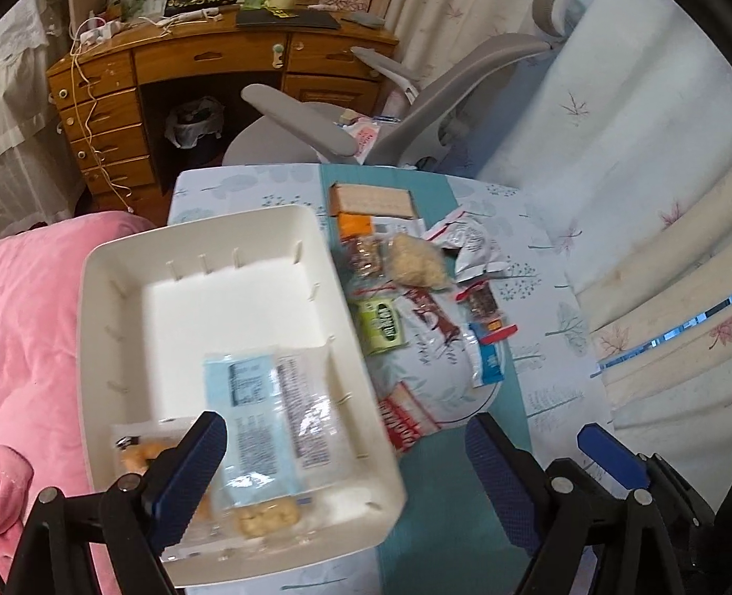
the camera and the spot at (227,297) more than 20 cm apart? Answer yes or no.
yes
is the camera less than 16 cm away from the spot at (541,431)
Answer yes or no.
no
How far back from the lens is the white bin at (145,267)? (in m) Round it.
approximately 0.29 m
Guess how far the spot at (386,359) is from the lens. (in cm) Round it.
approximately 35 cm
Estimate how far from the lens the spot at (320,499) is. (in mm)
approximately 264 mm
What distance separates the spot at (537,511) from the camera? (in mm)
approximately 59 mm
